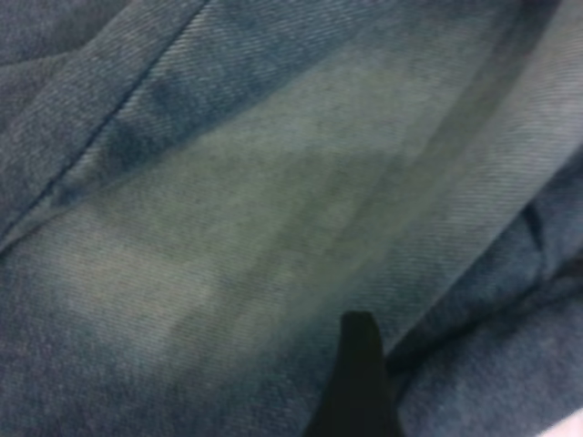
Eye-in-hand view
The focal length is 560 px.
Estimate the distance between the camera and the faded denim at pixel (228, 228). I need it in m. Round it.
approximately 0.15m
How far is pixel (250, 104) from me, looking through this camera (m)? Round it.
approximately 0.15m
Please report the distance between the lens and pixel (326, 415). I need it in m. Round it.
approximately 0.09m
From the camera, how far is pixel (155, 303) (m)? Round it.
approximately 0.14m
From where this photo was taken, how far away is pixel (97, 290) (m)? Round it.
approximately 0.14m
